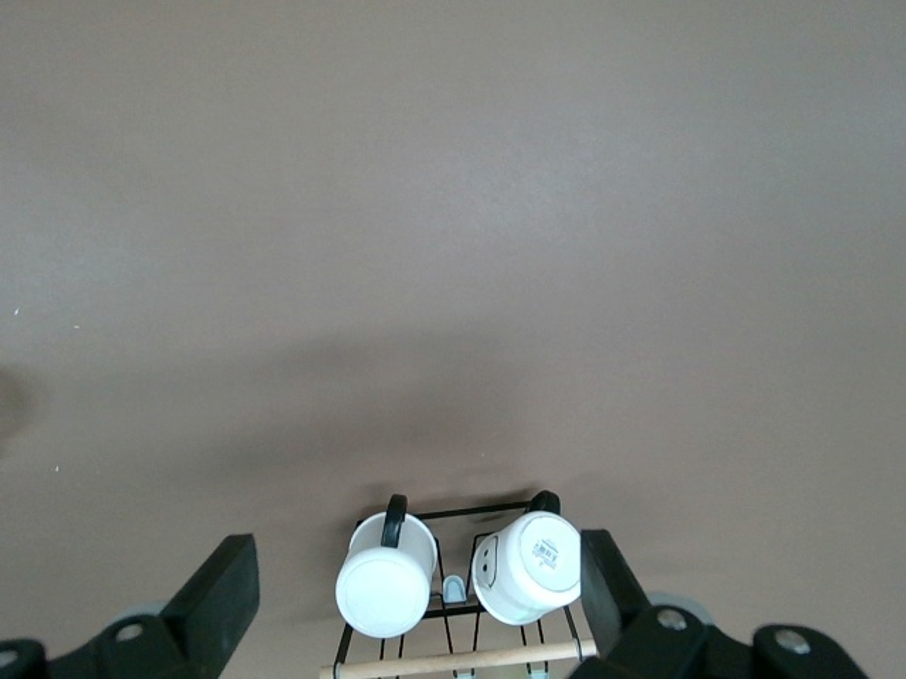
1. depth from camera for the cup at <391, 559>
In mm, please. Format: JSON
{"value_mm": 498}
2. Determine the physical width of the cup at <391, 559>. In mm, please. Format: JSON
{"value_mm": 80}
